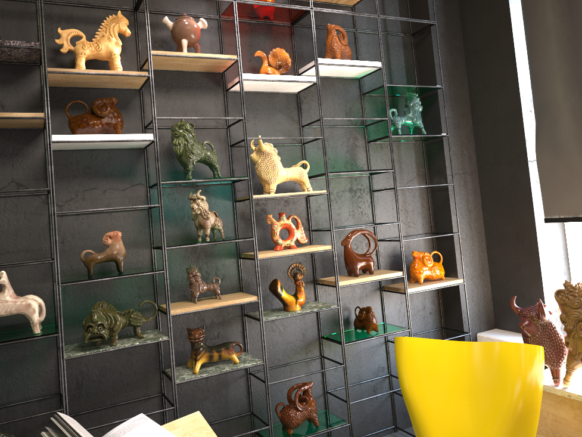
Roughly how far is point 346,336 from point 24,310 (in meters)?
1.80

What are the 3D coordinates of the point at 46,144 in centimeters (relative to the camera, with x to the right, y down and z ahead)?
(-115, -35, 247)

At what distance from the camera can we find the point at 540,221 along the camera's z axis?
3426 millimetres

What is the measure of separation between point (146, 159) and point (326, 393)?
5.94ft

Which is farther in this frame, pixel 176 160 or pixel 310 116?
pixel 310 116

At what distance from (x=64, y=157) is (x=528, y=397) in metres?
2.45

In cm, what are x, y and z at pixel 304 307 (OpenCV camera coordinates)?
(8, 53, 317)

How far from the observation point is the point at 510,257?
362cm

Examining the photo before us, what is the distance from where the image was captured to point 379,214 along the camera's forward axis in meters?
3.62

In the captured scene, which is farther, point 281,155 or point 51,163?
point 281,155

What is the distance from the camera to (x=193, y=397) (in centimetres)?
302

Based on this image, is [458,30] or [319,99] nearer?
[319,99]

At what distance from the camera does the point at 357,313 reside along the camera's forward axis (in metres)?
3.51

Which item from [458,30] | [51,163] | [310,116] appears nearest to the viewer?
[51,163]

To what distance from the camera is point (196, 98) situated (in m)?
3.07

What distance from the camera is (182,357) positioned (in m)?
3.00

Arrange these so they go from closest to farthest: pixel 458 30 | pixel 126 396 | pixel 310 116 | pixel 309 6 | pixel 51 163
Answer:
pixel 51 163
pixel 126 396
pixel 309 6
pixel 310 116
pixel 458 30

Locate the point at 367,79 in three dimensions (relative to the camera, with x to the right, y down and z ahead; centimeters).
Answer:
(54, -97, 362)

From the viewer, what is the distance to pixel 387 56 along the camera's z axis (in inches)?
146

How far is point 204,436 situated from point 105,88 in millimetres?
1829

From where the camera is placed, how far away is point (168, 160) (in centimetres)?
299

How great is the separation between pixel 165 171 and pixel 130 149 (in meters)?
0.22

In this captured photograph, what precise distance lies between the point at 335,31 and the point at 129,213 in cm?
168
